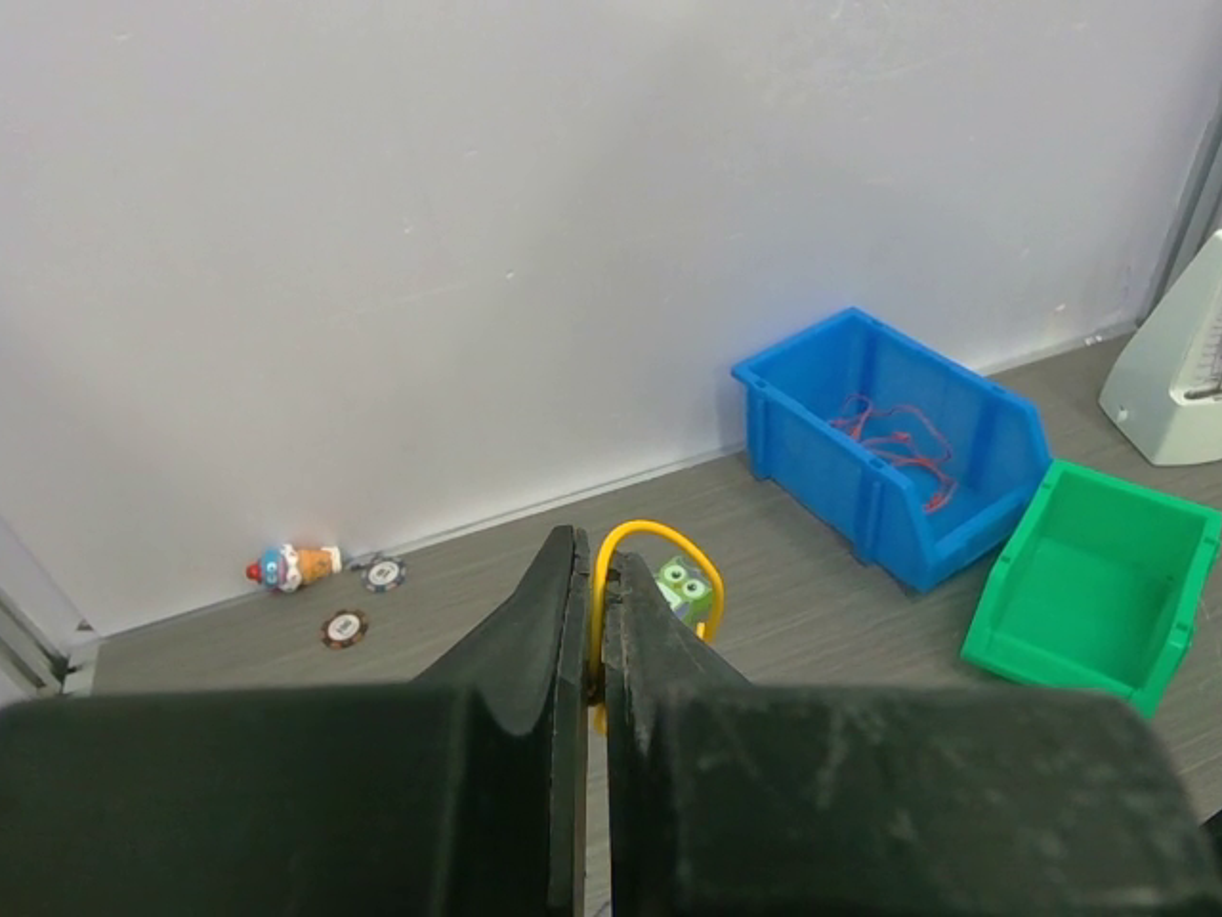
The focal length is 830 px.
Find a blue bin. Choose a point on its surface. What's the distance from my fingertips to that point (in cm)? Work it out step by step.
Where the fingertips would meet: pixel (599, 563), depth: about 14.9 cm
Blue bin: pixel (850, 358), depth: about 80.0 cm
Forward = object depth - fingertip depth = 80.0 - 14.9 = 65.1 cm
Right of the fingertips: about 23.0 cm
Down from the fingertips: about -11.8 cm
Total distance = sqrt(forward^2 + right^2 + down^2) = sqrt(65.1^2 + 23.0^2 + (-11.8)^2) = 70.0 cm
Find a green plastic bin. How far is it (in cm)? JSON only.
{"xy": [1091, 597], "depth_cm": 65.0}
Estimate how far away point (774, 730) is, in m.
0.033
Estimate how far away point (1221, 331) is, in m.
0.687
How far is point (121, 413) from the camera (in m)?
0.628
